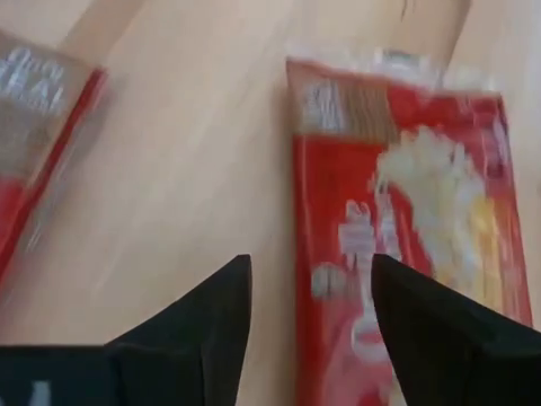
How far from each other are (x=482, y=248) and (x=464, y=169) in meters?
0.031

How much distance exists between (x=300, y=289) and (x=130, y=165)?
0.231 ft

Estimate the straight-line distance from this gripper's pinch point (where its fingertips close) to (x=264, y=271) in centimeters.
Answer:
2.6

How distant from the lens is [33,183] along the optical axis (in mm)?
109

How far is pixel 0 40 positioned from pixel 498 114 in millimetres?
184

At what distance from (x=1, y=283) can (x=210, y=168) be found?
0.231ft

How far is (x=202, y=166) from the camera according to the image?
0.425 feet

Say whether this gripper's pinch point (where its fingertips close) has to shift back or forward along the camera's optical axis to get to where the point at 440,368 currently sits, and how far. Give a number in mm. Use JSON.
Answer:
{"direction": "back", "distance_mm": 40}

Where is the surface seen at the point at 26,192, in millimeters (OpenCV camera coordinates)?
(-71, -3, 107)

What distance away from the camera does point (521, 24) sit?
0.190m

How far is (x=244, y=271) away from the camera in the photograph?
92mm

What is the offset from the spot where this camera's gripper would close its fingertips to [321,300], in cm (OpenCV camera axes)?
(0.3, 1.3, 1.0)

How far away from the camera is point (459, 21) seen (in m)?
0.178

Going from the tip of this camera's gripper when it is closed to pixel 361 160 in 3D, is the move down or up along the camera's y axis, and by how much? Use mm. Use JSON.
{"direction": "up", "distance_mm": 34}

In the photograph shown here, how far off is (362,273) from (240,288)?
0.054 meters

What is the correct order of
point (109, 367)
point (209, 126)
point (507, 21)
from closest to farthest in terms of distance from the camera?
point (109, 367)
point (209, 126)
point (507, 21)

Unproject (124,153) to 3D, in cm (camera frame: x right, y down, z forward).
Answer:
(-4.8, -1.6, 12.3)

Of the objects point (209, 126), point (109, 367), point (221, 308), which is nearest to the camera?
point (109, 367)

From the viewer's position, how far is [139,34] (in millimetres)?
132

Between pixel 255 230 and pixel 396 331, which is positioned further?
pixel 255 230

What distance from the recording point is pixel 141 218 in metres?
0.121

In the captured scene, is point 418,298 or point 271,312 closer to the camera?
point 418,298

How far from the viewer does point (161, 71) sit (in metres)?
0.132

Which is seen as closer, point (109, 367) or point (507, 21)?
point (109, 367)

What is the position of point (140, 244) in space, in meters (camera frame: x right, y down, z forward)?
(-0.042, 0.013, 0.119)

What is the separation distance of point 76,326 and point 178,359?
79 mm

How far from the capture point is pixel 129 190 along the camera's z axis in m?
0.122
